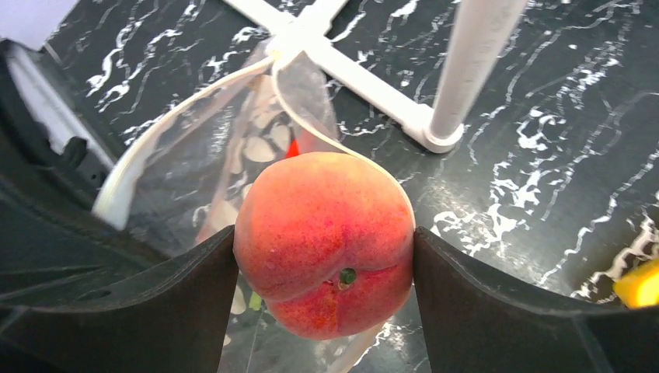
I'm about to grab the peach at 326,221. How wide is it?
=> Somewhere near 6.6 cm.
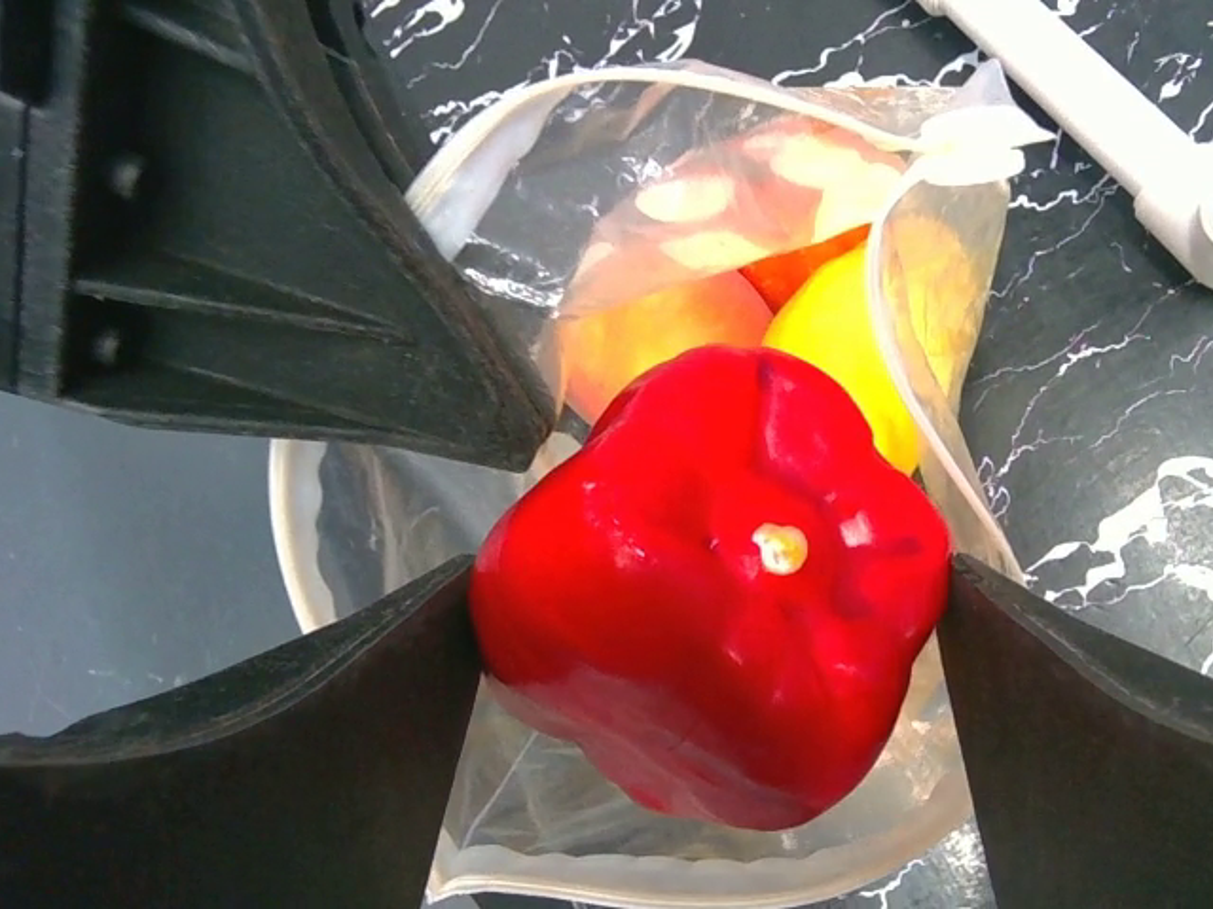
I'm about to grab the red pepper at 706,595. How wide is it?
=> Somewhere near 6.1 cm.
